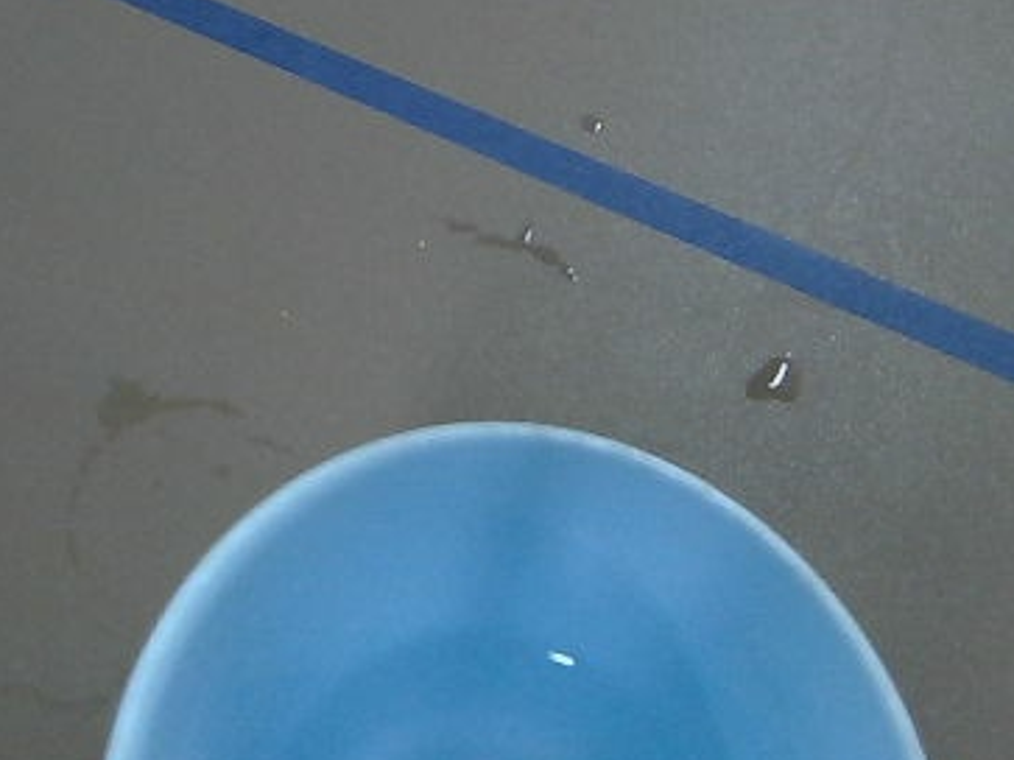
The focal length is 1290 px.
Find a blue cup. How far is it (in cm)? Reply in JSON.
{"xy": [490, 644], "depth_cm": 17.2}
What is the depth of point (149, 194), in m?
0.259
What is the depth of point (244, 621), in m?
0.142
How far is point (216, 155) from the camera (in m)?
0.265
